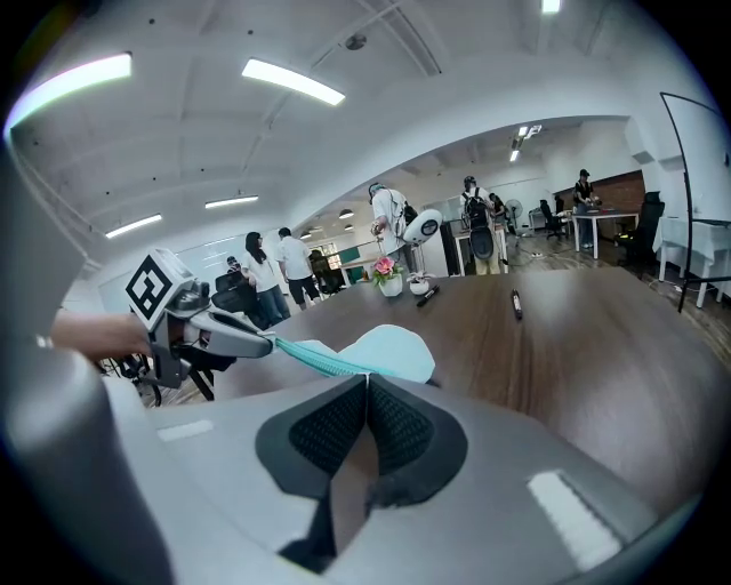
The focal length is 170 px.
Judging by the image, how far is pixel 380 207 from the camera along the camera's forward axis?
1.685m

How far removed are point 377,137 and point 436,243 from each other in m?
2.076

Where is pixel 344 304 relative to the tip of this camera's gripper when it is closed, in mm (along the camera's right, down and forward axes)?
(-95, 7, 603)

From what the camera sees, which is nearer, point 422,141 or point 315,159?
point 422,141

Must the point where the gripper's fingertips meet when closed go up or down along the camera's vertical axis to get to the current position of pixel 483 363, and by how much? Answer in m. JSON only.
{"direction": "down", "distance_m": 0.057}

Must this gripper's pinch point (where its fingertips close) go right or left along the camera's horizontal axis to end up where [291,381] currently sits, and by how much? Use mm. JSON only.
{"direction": "left", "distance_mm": 147}

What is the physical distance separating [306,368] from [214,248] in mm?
4907

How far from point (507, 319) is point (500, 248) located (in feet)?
8.374

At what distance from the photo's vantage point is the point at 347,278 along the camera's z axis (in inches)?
111.24

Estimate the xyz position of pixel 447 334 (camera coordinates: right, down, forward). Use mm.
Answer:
(154, 87, 319)

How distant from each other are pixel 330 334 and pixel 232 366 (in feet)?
1.078

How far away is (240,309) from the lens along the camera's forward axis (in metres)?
1.631

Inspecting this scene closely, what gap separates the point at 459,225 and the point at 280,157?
162.87 inches

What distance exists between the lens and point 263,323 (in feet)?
6.258

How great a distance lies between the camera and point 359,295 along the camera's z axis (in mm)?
773

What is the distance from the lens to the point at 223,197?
3.403 m

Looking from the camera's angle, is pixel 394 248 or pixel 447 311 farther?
pixel 394 248

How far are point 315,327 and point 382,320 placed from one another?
233 millimetres

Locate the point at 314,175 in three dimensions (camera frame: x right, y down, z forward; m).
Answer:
(-1.243, -2.627, 3.431)

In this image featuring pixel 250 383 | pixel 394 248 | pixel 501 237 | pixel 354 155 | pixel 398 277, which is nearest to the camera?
pixel 250 383

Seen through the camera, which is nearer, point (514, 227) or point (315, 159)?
point (315, 159)

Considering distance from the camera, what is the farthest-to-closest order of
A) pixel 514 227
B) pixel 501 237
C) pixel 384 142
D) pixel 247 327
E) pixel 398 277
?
pixel 514 227 → pixel 384 142 → pixel 501 237 → pixel 398 277 → pixel 247 327

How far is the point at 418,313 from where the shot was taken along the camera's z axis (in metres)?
0.443

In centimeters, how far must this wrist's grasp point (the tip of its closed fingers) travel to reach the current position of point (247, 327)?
18.4

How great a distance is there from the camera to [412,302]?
528mm

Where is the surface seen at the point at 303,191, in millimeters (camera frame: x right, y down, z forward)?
(-1651, -2481, 3838)

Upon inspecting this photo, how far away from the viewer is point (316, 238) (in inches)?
213.20
